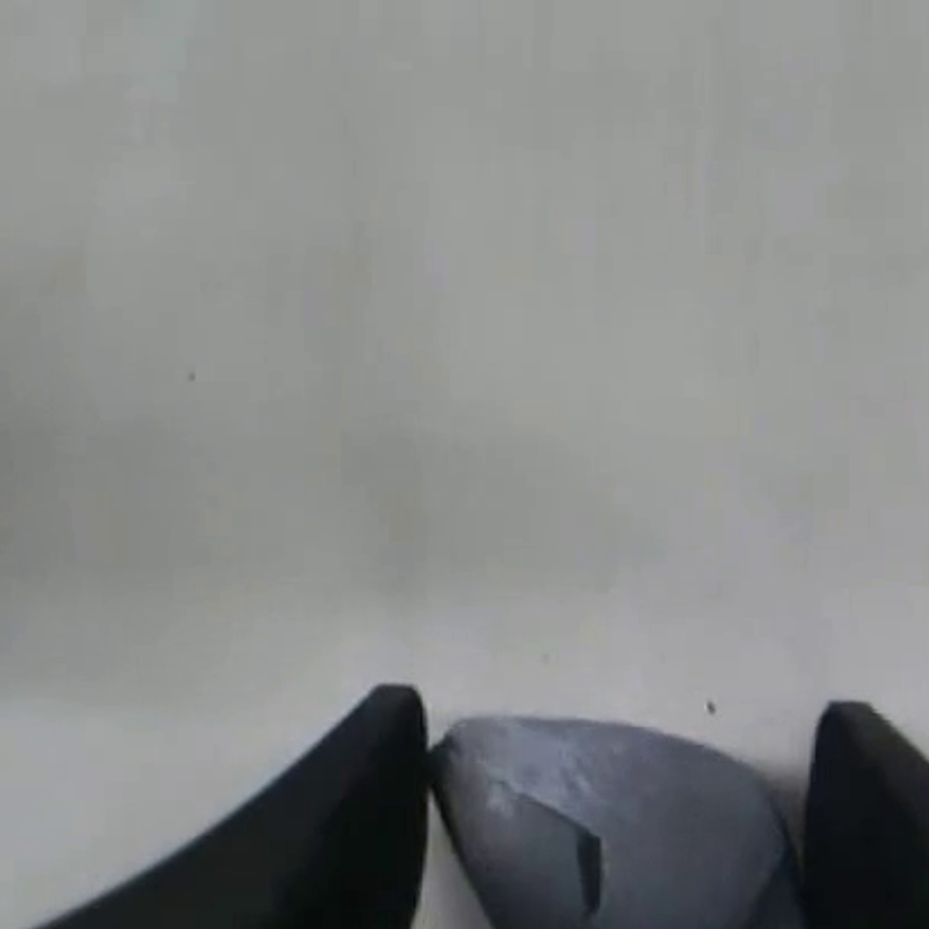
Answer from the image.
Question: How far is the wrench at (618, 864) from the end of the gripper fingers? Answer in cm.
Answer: 1.1

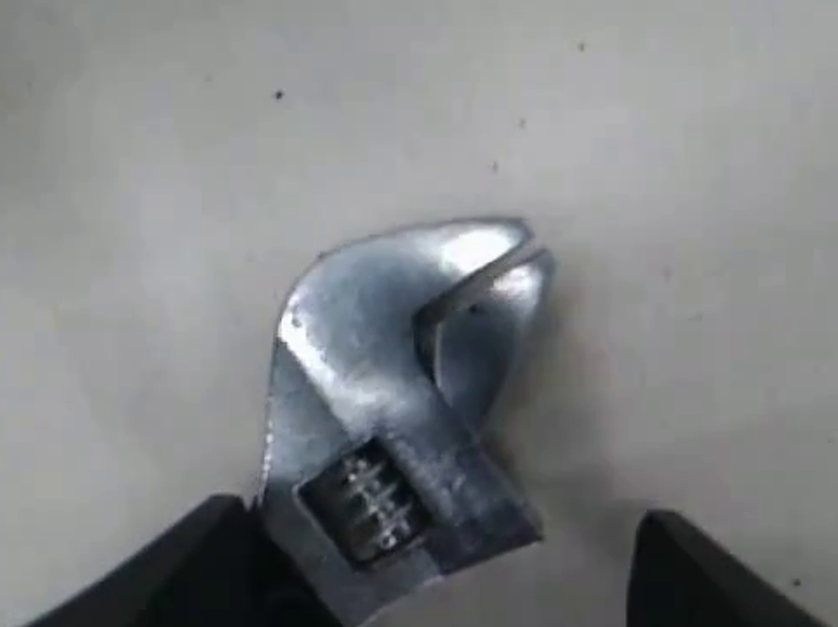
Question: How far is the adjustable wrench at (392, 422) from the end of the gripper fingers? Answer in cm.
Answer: 2.6

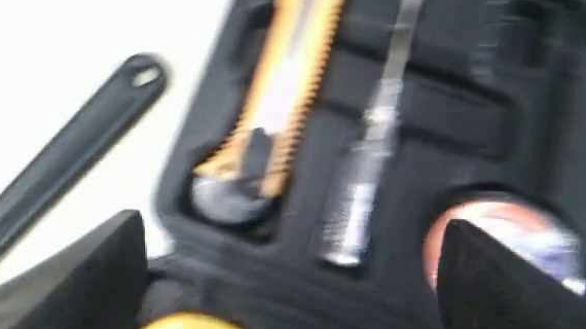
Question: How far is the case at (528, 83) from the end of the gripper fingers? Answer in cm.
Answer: 17.1

